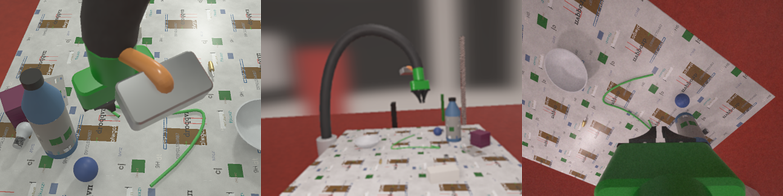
Need to know the nearer one: the spot at pixel x=747, y=186 or the spot at pixel x=736, y=66. the spot at pixel x=736, y=66
Nearer to camera: the plug at x=584, y=122, or the bowl at x=565, y=70? the bowl
I want to know how far the ball at x=682, y=100 is from the bowl at x=565, y=70. Roughly is fine. around 33 centimeters
How far is the ball at x=682, y=100 from me, looking through this camera? Roughly is fine. around 26 centimeters
Find the depth of the spot at pixel x=535, y=77. Roughly is fine. around 30 centimeters
